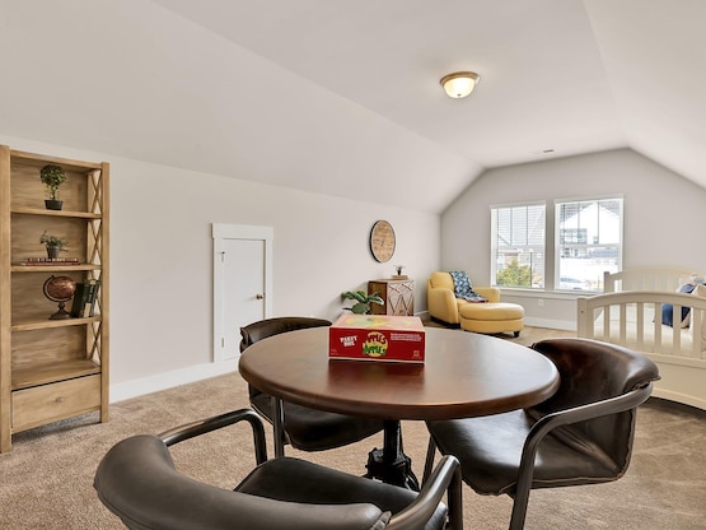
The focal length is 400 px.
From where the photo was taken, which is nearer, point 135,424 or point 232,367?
point 135,424

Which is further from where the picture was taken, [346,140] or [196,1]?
[346,140]

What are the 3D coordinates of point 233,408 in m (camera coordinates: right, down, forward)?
(-0.90, 1.08, 3.03)

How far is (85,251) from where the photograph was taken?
2.99 metres

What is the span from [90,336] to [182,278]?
33.3 inches

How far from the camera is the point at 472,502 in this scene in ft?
6.18

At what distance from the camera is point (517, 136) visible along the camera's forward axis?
4947 mm

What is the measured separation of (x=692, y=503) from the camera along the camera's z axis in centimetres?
183

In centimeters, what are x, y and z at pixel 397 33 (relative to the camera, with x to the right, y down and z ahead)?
(29, -152, 265)

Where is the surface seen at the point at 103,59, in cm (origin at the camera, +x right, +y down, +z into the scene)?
(-154, -127, 249)

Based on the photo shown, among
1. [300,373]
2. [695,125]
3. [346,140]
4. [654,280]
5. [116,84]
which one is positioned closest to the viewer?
[300,373]

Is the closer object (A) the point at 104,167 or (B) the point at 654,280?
(A) the point at 104,167

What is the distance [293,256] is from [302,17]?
261cm

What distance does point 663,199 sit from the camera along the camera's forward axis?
17.6 feet

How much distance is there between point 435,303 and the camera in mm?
6155

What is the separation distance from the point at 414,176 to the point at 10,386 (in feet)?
15.9

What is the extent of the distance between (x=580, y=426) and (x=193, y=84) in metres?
3.11

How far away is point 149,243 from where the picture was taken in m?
3.32

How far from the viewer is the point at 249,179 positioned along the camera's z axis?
4.11m

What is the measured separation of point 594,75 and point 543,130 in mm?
1429

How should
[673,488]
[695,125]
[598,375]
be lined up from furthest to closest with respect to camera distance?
[695,125] > [673,488] > [598,375]

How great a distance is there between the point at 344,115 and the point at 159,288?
2352mm

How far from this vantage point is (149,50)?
2.56 meters
